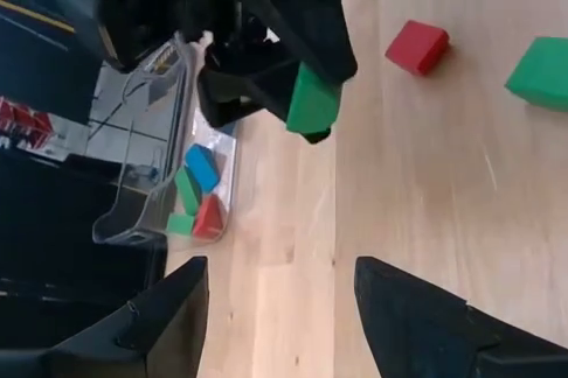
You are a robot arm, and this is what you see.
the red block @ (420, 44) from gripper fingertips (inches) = 10
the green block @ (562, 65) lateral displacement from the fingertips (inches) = right 6
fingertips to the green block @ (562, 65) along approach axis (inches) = 4
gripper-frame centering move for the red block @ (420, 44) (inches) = right 5, up 3
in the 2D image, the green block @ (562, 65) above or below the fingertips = above
